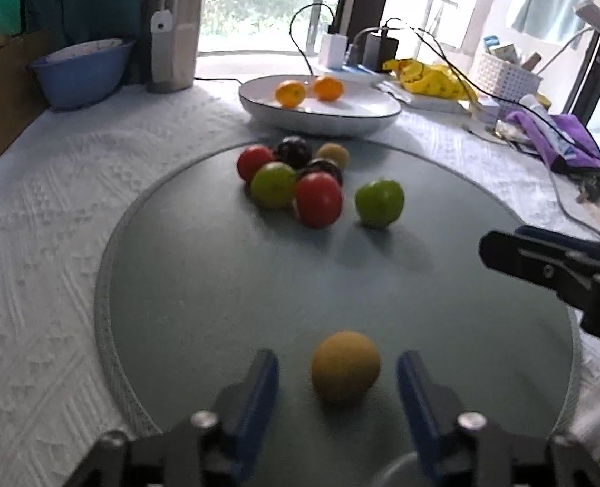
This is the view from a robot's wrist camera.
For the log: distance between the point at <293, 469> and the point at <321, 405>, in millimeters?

about 30 millimeters

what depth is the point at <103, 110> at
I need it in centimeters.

about 34 centimeters

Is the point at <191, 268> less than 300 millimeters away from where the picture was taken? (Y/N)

Y

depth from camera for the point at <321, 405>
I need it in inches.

about 5 inches

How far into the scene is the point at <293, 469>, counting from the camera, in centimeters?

about 10 centimeters

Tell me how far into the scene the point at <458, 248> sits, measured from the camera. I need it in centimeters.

about 20 centimeters

